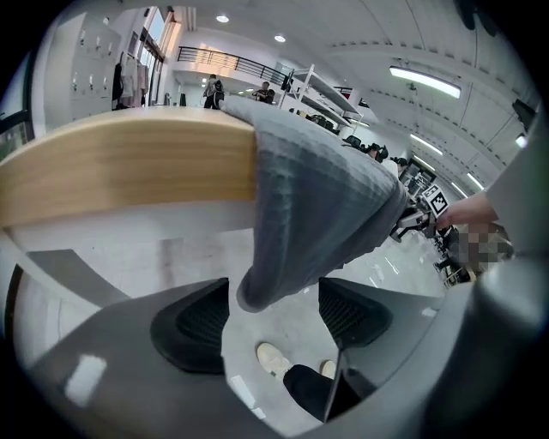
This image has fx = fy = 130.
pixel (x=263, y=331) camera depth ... 53.1 centimeters.
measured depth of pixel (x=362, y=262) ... 113.9 centimeters.
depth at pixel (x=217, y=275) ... 68.5 centimeters.
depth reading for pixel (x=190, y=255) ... 70.7 centimeters.
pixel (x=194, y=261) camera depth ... 69.0 centimeters.
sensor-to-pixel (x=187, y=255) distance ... 69.8 centimeters.
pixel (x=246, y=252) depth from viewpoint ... 86.8 centimeters.
